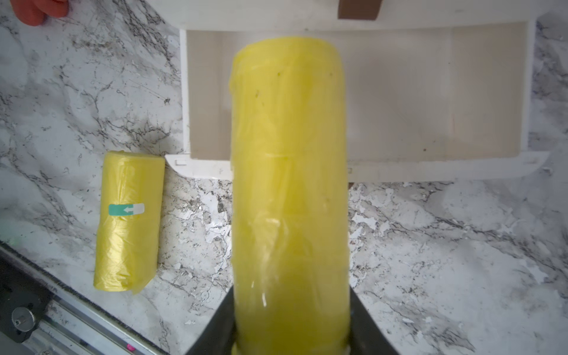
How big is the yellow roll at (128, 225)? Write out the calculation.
Physical span ≈ 12.7 cm
Endpoints: (123, 290), (134, 153)
Span in the image = √((134 - 123)² + (290 - 153)²) = 137 px
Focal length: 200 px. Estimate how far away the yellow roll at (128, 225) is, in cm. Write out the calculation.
Distance = focal length · physical span / span in the image = 200 · 12.7 / 137 = 18.5 cm
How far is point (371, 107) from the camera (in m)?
0.211
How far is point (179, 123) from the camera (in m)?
0.225
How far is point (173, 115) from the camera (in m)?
0.225
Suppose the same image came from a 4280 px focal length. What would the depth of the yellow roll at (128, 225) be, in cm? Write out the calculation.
Distance = focal length · physical span / span in the image = 4280 · 12.7 / 137 = 396.8 cm
